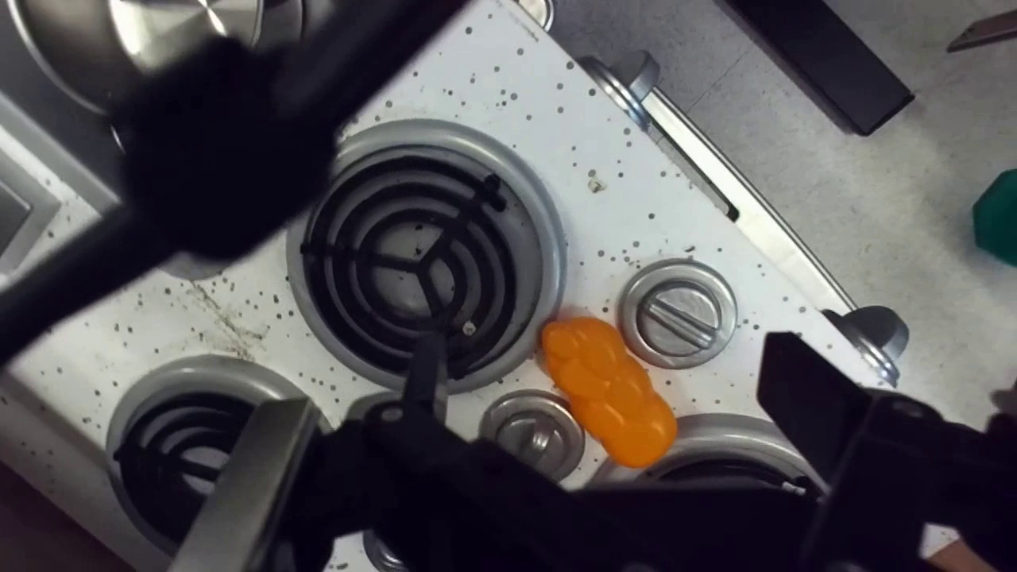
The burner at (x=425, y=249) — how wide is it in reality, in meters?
0.118

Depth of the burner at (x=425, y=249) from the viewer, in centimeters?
28.1

